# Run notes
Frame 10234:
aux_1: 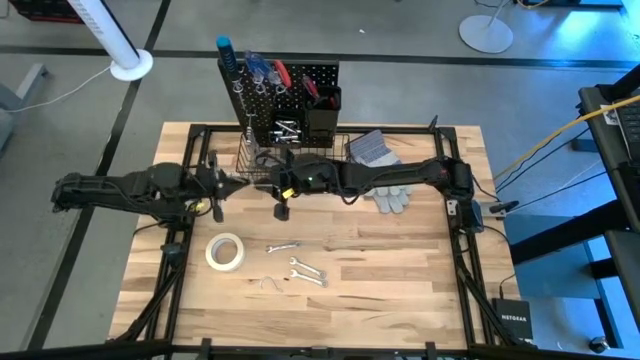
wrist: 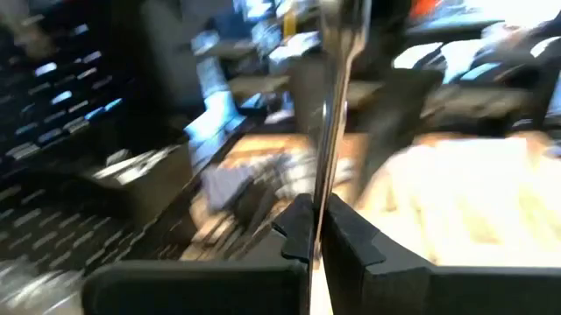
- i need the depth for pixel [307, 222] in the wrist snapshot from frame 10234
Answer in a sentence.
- It's 80 mm away.
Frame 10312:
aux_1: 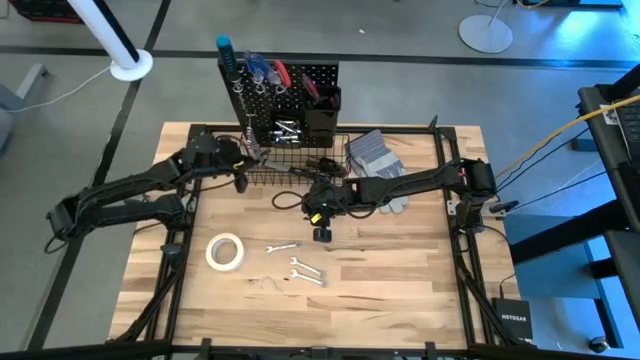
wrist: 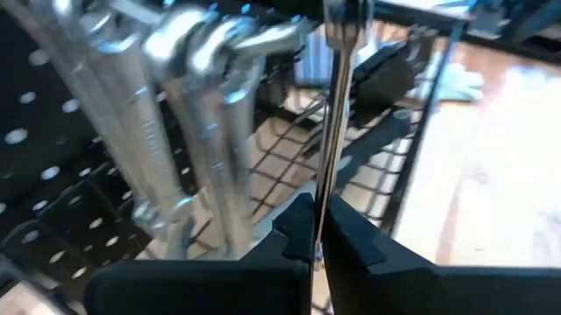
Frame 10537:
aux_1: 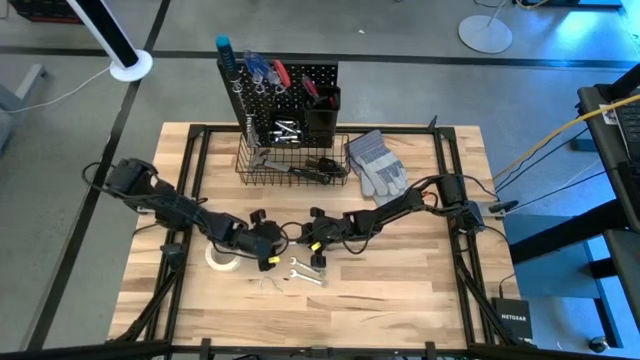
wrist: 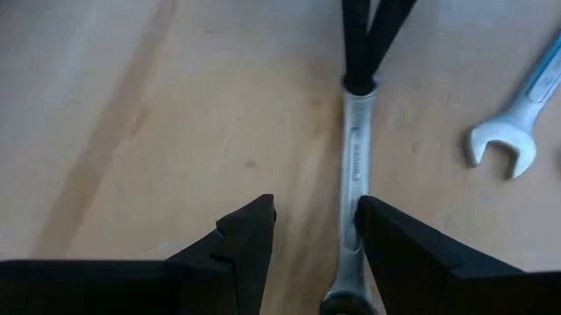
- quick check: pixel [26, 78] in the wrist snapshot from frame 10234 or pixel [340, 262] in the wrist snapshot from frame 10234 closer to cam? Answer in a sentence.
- Pretty sure it's pixel [340, 262] in the wrist snapshot from frame 10234.
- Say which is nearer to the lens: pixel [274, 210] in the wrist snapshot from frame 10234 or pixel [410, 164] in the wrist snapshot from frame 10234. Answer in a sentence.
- Pixel [274, 210] in the wrist snapshot from frame 10234 is the nearer one.
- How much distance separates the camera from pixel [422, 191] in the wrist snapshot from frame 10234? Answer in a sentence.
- Pixel [422, 191] in the wrist snapshot from frame 10234 sits about 521 mm away.
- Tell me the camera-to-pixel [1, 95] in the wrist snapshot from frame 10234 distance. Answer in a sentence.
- The camera is 217 mm from pixel [1, 95] in the wrist snapshot from frame 10234.
